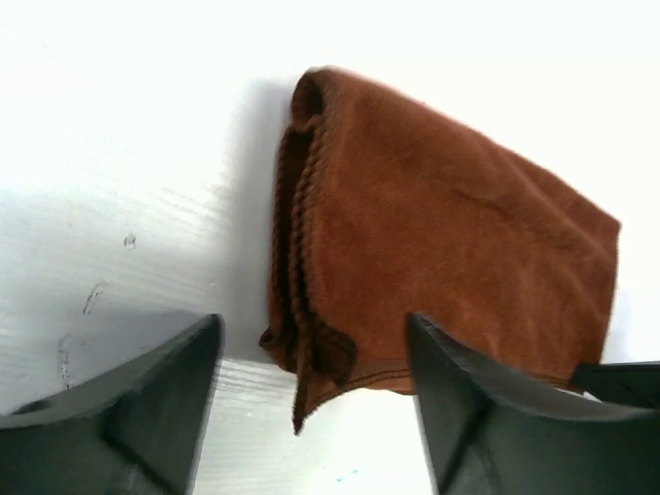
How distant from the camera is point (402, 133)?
0.175m

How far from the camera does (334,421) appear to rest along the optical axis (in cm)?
21.1

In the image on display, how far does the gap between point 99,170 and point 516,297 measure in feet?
0.789

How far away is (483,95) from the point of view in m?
0.262

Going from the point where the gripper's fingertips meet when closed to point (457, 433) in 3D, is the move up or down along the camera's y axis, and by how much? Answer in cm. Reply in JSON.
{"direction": "down", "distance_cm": 2.1}

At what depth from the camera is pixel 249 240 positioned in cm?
17.5

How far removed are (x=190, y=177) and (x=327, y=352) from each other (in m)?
0.087

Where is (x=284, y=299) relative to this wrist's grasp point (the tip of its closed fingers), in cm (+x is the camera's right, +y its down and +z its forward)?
(-1.3, -0.5, 1.1)

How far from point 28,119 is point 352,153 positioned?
0.112m

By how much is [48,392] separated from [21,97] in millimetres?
98

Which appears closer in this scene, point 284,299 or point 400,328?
point 284,299

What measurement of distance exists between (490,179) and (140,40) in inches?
6.80

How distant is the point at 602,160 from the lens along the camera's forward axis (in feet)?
1.224

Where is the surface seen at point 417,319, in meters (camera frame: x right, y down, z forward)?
(0.029, 0.025, 0.146)

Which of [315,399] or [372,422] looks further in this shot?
[372,422]

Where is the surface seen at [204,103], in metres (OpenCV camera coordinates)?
(-0.053, -0.059, 0.160)

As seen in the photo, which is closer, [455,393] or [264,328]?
[455,393]

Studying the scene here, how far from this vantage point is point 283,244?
0.161 metres

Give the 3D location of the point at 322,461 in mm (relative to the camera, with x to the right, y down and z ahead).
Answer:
(-8, 110, 208)

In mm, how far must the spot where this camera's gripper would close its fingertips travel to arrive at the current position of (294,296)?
11

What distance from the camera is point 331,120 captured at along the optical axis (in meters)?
0.156

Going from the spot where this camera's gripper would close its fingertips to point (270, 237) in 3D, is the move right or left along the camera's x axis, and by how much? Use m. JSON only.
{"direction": "left", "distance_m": 0.022}

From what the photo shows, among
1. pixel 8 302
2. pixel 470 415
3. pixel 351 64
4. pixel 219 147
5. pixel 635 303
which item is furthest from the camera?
pixel 635 303

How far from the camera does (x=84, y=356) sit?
5.58 inches

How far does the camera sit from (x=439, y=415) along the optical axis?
0.114 m

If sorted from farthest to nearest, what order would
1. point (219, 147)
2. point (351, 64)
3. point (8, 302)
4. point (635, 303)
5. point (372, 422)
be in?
point (635, 303)
point (372, 422)
point (351, 64)
point (219, 147)
point (8, 302)
